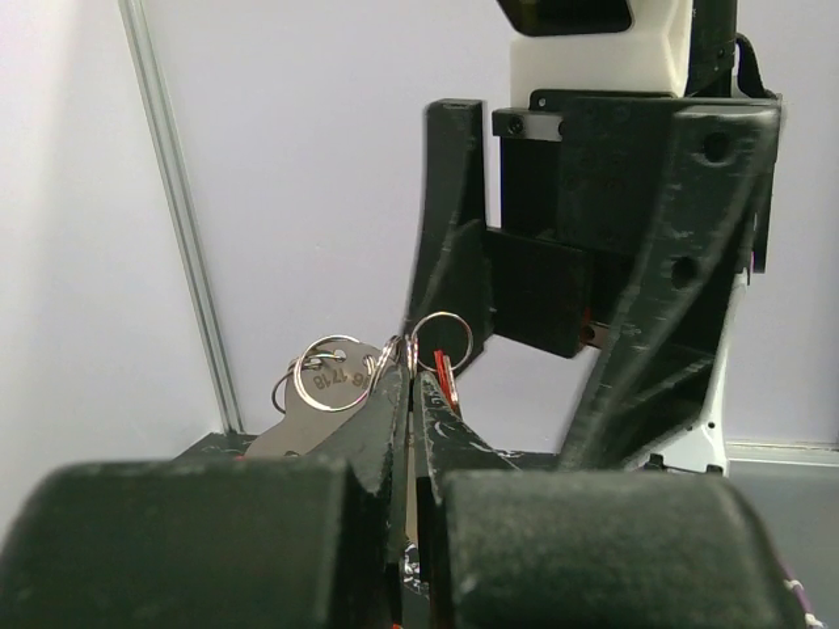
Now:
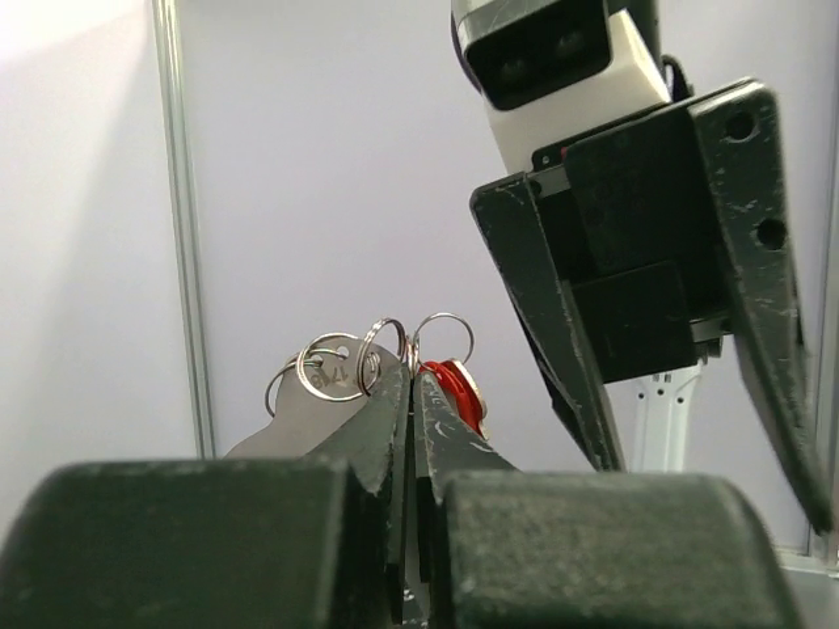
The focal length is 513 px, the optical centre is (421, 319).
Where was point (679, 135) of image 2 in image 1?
moved
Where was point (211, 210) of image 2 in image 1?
[194, 133]
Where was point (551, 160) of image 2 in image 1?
moved
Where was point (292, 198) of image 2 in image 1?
[279, 112]
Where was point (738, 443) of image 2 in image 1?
[773, 342]
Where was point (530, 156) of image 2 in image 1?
moved
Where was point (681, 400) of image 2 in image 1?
hidden
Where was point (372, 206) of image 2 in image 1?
[367, 113]
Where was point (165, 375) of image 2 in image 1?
[171, 314]
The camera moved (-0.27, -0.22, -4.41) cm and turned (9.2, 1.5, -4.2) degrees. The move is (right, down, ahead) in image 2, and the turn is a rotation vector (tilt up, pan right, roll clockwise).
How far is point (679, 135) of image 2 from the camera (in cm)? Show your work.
Match in image 1: it moved, so can't triangulate
Depth by eye: about 16.1 cm
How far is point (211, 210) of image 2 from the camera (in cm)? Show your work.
Match in image 1: (194, 133)
Lens distortion: small
Corrected for the turn = (194, 133) rotated by (-9.2, -1.5, 4.2) degrees = (199, 204)
Shift in x = 199 - 211 = -12 px
Pixels from centre = 199 - 421 = -222 px
Depth = (focal length * move right - pixels from centre * move ahead) / shift = (513 * (-0.27) - (-222) * (-4.41)) / (-12) = (-138.51 - 979.02) / (-12) = -1117.53 / (-12) = 93.1 cm
